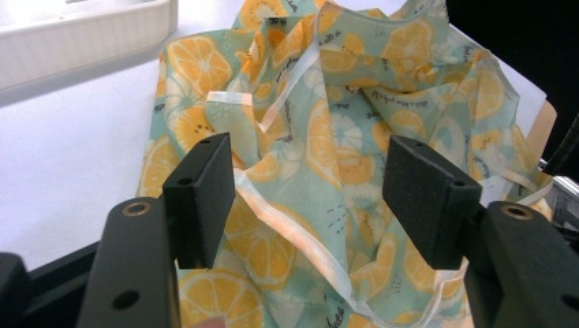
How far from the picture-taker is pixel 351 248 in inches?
6.96

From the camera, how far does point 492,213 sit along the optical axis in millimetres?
69

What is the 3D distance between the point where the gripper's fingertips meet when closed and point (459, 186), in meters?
0.049

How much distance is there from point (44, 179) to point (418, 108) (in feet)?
0.869

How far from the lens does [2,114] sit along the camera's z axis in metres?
0.174

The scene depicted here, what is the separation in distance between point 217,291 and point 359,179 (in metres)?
0.116

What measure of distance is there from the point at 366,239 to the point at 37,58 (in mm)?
229

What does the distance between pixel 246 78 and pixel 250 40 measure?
39 mm

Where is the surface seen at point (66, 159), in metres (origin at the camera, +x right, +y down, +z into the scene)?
(-0.129, -0.003, 0.170)

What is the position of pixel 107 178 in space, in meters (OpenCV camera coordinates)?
(-0.106, 0.008, 0.171)

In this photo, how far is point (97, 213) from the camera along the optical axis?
0.522ft

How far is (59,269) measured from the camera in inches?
2.50

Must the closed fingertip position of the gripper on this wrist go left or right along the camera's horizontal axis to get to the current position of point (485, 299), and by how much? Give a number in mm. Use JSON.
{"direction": "right", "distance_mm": 33}

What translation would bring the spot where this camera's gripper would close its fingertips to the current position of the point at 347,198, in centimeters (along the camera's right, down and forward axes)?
(2.8, 2.1, 8.3)

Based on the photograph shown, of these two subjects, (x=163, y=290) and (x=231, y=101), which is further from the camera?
(x=231, y=101)

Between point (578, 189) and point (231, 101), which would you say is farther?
point (578, 189)

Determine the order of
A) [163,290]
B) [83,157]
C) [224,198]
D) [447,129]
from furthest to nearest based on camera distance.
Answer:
[447,129] > [83,157] > [224,198] > [163,290]

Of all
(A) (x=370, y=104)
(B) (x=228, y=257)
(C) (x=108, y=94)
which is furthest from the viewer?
(A) (x=370, y=104)

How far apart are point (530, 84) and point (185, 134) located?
0.475 metres

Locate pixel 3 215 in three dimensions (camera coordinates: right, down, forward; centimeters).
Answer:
(-14.2, 2.5, 14.6)

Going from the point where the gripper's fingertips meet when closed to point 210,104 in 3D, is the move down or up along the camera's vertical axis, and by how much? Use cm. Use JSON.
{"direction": "up", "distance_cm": 3.5}

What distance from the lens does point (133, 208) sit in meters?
0.073

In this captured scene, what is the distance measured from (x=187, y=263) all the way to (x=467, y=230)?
0.246 feet

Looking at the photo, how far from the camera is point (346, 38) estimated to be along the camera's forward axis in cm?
22.3

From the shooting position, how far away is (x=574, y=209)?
1.345m

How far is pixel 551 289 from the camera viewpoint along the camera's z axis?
50mm
